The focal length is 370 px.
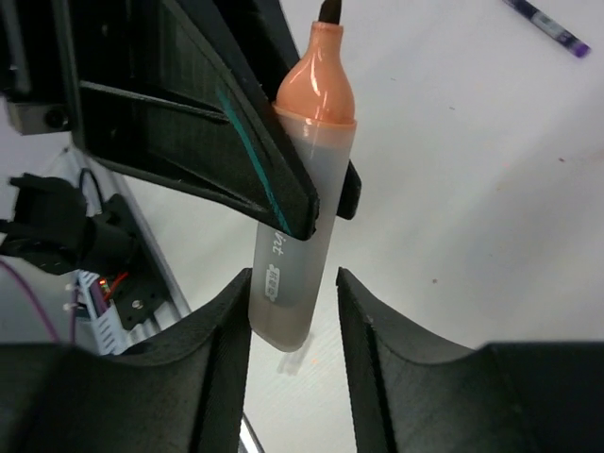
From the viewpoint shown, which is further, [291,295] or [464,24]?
[464,24]

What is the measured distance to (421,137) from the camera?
350 millimetres

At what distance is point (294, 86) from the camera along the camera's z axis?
0.284ft

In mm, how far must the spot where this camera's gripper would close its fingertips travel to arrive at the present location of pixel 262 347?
223

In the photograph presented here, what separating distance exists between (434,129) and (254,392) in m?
0.30

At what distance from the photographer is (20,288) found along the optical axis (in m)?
0.56

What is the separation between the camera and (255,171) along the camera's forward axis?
0.310 feet

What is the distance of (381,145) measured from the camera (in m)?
0.37

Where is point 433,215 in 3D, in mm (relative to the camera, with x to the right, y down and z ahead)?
(115, -10, 318)

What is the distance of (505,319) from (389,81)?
0.847ft

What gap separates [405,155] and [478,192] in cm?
7.6

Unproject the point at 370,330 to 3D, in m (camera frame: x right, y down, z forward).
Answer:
(0.017, 0.024, 0.087)

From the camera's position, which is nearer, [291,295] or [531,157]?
[291,295]

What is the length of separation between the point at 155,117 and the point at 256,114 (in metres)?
0.04

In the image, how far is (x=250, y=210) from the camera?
99 mm

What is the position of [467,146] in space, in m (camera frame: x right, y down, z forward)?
(0.149, -0.072, 0.326)

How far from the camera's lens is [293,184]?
0.09 metres

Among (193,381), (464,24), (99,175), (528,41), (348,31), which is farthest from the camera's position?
(99,175)

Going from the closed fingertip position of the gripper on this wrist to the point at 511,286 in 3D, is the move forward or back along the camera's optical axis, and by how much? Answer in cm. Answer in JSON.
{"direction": "forward", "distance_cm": 12.5}

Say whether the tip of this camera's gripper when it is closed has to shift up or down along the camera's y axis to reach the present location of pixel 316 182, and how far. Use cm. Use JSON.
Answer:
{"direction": "up", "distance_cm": 3.2}

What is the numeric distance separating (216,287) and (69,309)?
0.24 meters

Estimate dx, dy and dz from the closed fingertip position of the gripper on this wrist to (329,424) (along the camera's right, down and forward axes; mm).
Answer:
(26, 140, 149)

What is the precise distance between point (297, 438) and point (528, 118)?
1.093 feet

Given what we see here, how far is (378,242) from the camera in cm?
33.3

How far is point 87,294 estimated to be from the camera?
0.49 meters

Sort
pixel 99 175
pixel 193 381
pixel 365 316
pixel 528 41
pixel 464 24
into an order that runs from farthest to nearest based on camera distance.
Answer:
1. pixel 99 175
2. pixel 464 24
3. pixel 528 41
4. pixel 365 316
5. pixel 193 381

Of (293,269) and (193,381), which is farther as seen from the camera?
(293,269)
